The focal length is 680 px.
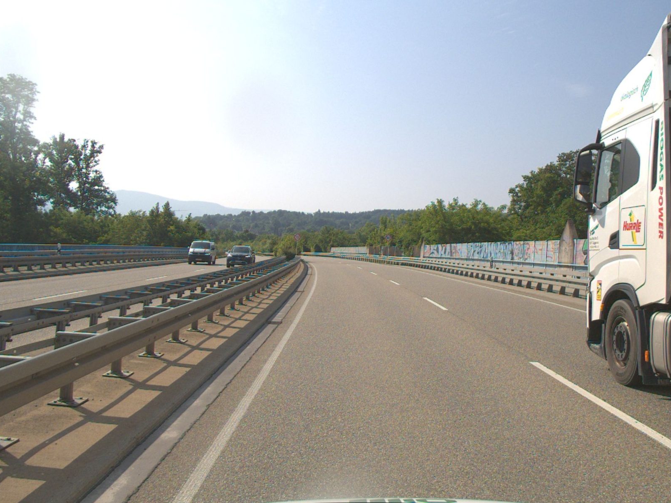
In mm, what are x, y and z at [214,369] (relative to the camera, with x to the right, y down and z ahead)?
(-1474, 1372, 8314)

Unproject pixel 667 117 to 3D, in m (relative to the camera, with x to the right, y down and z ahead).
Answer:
(3.53, -1.37, 7.05)

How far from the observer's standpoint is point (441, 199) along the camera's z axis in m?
67.4

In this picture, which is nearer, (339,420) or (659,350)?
(339,420)

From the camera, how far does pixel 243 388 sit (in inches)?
293

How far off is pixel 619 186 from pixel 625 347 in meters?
1.90

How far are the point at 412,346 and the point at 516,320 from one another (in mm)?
4906

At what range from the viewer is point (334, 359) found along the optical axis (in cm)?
957

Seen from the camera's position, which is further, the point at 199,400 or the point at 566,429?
the point at 199,400

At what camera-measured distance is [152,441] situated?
542 centimetres

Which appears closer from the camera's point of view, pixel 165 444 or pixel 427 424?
pixel 165 444

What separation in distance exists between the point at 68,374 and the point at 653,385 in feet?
19.0

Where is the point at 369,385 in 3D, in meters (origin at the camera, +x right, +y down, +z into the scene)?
(0.39, 1.44, 7.65)

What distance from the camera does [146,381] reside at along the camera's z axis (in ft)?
24.1

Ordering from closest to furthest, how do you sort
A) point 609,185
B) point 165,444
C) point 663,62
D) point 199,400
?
1. point 165,444
2. point 199,400
3. point 663,62
4. point 609,185

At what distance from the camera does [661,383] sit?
23.1 ft

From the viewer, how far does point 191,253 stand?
7057cm

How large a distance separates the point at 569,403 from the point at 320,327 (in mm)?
6858

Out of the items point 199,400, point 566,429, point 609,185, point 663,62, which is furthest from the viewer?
point 609,185

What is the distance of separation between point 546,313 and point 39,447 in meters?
13.8

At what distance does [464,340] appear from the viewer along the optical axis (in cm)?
1140

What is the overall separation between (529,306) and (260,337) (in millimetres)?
9562

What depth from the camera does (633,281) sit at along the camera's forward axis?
7.77 m
